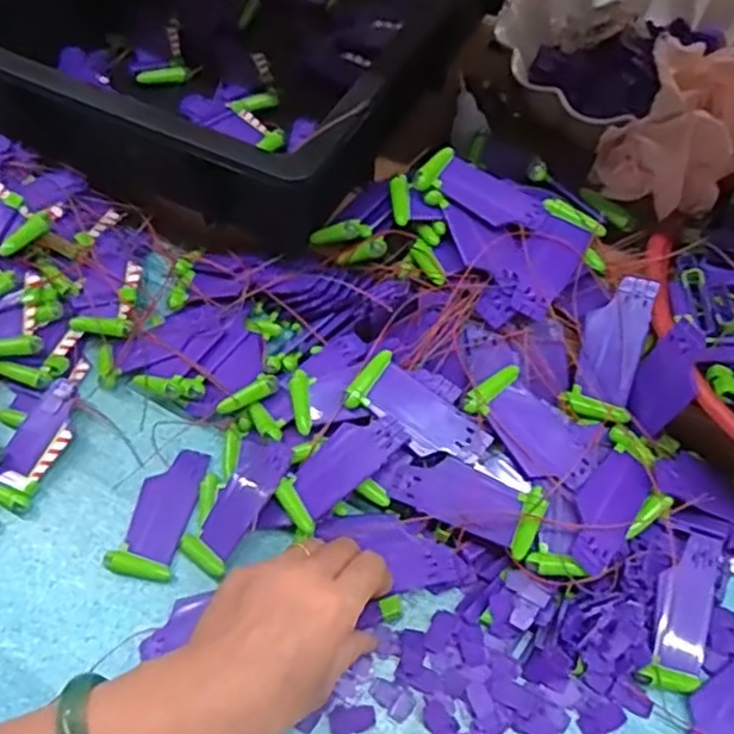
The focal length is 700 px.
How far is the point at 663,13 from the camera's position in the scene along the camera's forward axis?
622 mm

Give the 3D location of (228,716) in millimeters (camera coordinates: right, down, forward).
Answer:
(-64, 160, 309)

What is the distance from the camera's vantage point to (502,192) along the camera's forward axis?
466 millimetres

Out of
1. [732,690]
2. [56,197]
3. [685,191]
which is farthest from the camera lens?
[56,197]

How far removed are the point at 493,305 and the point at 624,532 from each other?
15.6cm

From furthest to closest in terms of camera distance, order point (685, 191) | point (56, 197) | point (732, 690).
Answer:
point (56, 197) > point (685, 191) > point (732, 690)

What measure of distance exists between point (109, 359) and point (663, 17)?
54.7cm

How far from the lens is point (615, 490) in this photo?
40.6 cm

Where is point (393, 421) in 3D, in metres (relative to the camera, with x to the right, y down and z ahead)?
(0.016, 0.034, 0.424)

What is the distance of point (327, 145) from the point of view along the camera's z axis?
424 mm

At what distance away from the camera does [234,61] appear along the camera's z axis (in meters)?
0.596

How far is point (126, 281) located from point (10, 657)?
26.8cm

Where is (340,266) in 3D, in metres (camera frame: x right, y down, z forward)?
(-0.019, -0.069, 0.489)

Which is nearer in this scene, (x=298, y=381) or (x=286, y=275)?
(x=298, y=381)

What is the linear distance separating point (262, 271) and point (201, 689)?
0.290m

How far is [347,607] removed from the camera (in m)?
0.346

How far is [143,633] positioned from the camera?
1.352ft

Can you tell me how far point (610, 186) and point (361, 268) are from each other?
0.175 metres

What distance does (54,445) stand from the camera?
0.466m

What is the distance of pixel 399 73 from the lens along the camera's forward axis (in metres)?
0.486

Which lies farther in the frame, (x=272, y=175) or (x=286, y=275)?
(x=286, y=275)

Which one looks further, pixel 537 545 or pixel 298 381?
pixel 298 381

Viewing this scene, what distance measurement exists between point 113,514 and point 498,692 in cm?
26.6
